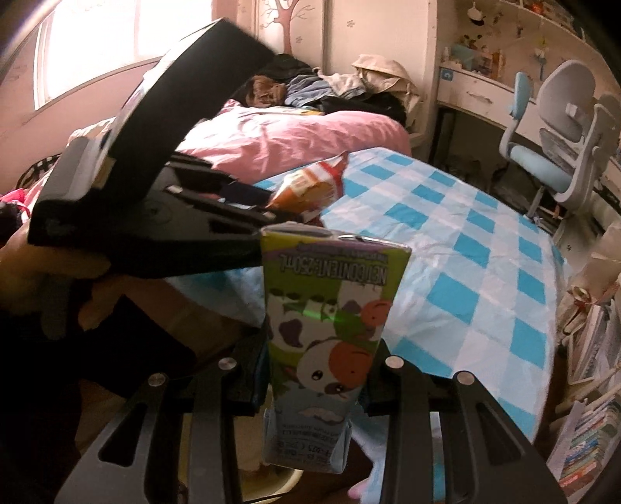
Judging by eye, point (457, 211) is 0.352 metres from the camera.
Measured from the camera, the closer of point (224, 144) and point (461, 395) is point (461, 395).
Point (283, 128) sits 0.497 metres from the camera.
distance from point (336, 335) to point (334, 110) is roughly 0.917 metres
